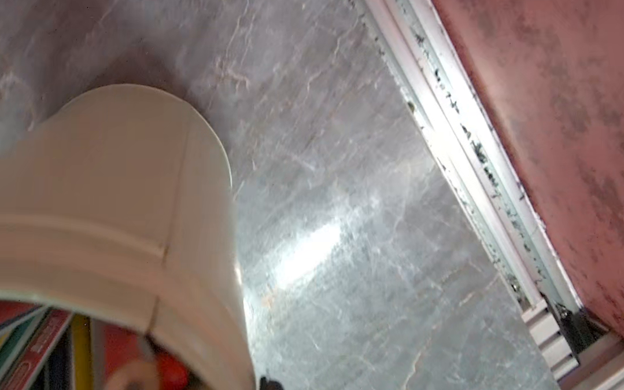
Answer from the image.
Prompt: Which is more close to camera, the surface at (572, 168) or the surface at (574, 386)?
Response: surface at (572, 168)

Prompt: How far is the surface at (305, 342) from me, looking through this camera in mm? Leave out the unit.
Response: 289

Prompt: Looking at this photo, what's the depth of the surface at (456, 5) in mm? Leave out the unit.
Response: 263

